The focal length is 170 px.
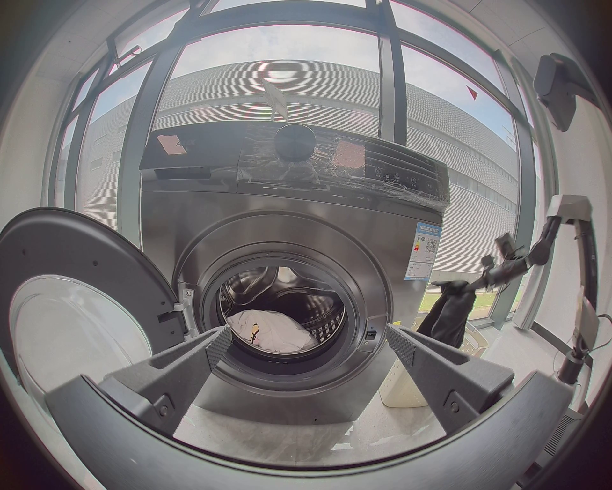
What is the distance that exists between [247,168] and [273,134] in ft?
0.20

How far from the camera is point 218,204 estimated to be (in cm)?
23.4

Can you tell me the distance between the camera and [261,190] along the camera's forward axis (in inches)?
9.15

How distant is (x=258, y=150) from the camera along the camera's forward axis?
0.21 m

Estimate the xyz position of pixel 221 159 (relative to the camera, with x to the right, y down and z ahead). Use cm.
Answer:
(-12.3, -12.5, 21.0)

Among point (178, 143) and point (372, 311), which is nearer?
point (178, 143)

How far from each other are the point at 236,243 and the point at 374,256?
0.23 m

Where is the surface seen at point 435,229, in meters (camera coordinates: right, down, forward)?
(0.241, -0.029, 0.260)

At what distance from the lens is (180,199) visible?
22.5cm

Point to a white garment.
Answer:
(270, 332)

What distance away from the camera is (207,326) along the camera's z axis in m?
0.29

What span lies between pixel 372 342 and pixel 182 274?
0.40 meters

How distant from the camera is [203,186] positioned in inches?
8.76

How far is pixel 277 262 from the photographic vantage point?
273mm

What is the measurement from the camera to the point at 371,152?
222 mm

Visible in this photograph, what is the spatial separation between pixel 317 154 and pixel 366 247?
0.538 feet
